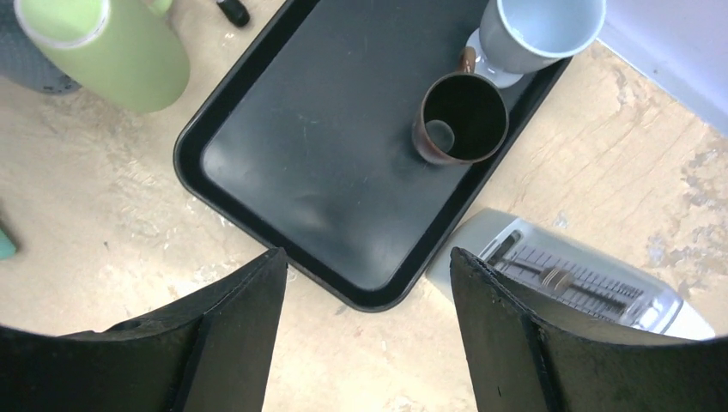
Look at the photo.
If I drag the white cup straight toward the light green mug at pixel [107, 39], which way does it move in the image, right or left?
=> left
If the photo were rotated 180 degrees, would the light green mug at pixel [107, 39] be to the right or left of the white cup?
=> right
